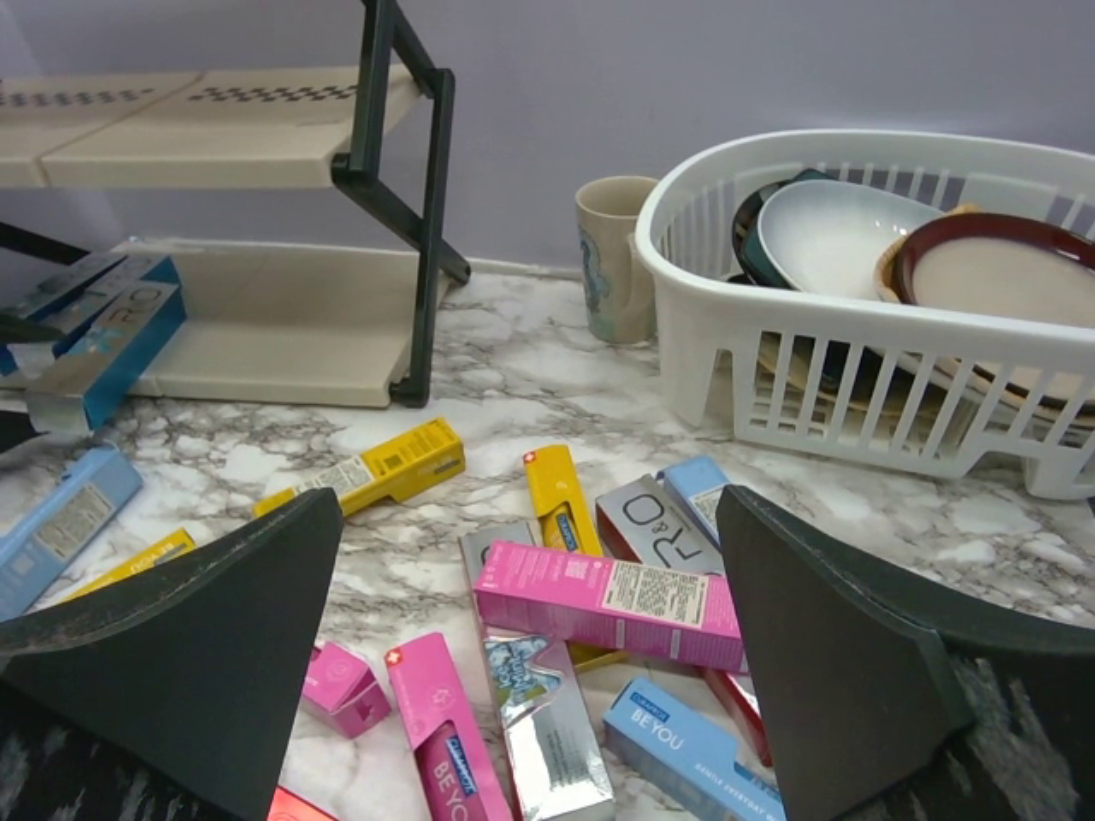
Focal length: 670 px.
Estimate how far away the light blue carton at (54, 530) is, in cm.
47.5
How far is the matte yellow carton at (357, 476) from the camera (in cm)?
53.3
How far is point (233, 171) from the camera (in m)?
0.475
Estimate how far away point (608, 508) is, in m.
0.459
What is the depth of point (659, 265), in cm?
46.7
